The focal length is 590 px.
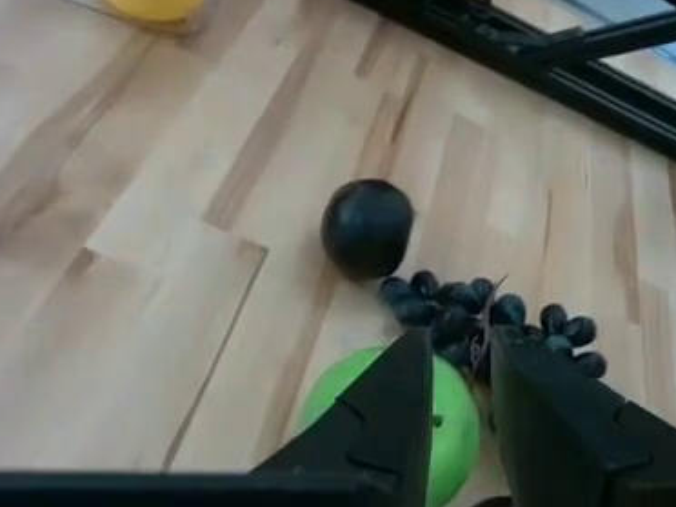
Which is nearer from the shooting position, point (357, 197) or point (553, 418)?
point (553, 418)

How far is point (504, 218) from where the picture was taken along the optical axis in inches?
16.76

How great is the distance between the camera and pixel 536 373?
82 millimetres

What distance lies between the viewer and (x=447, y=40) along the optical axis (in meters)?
0.52

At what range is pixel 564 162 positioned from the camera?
48.6 centimetres

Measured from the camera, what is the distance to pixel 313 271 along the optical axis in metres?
0.35

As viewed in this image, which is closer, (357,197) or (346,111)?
(357,197)

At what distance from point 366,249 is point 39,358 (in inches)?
6.53

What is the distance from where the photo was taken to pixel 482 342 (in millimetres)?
329

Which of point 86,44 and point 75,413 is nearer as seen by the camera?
point 75,413

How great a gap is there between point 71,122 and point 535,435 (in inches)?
13.82

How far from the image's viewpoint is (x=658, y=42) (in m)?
0.46

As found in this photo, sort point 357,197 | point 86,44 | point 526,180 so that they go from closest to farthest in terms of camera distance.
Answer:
point 357,197, point 86,44, point 526,180

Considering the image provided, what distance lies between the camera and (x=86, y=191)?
1.116 feet

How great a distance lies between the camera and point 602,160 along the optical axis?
50.6cm

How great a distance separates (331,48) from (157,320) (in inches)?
10.63

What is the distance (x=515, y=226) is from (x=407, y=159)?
9.4cm

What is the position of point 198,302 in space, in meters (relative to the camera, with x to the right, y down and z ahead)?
(-0.072, 0.026, 0.322)

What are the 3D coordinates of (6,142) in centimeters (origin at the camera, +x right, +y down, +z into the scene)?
(-17.9, -6.1, 34.4)

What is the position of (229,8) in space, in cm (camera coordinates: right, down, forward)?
(-8.1, -18.9, 46.2)

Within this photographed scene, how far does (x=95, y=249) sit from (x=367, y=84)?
0.24 meters

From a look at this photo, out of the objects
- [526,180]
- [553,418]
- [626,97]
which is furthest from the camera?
[626,97]

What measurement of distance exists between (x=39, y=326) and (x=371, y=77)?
29.7 cm
